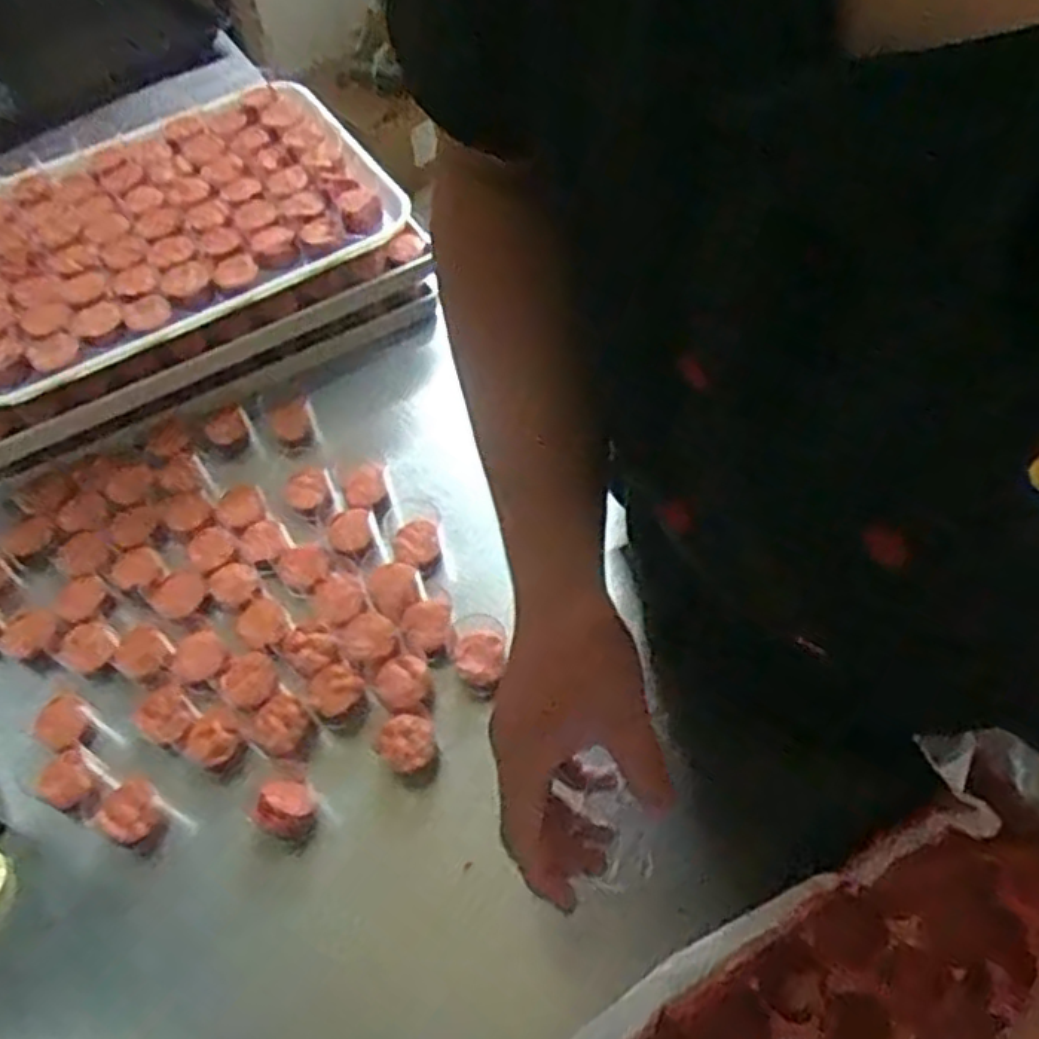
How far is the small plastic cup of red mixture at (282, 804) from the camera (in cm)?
62.5
